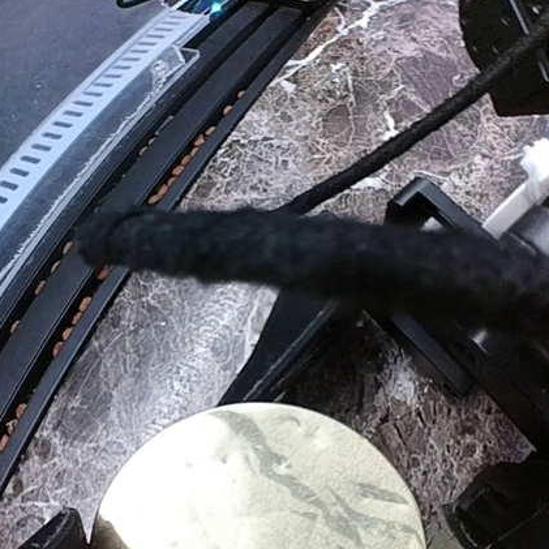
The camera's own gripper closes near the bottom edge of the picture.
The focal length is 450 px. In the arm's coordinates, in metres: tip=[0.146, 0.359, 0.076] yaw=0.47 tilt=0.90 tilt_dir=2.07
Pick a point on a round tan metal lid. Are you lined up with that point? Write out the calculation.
Round tan metal lid: at (258, 511)
Going straight down, the gripper lands at: (257, 536)
Gap right in the image ~ 0.000 m
Gap up in the image ~ 0.006 m
Image right, in the arm's axes = (cos(yaw), sin(yaw)) = (cos(0.47), sin(0.47)) = (0.892, 0.453)
Image up, in the arm's axes = (-sin(yaw), cos(yaw)) = (-0.453, 0.892)
Move = gap right * image right + gap up * image up = 0.000 * (0.892, 0.453) + 0.006 * (-0.453, 0.892) = (-0.003, 0.005) m
Goal = tip + move = (0.146, 0.359) + (-0.003, 0.005) = (0.143, 0.364) m
Length of the move = sqrt((-0.003)**2 + 0.005**2) = 0.006 m
Lined up (within 0.02 m)? 0.006 < 0.02, so yes
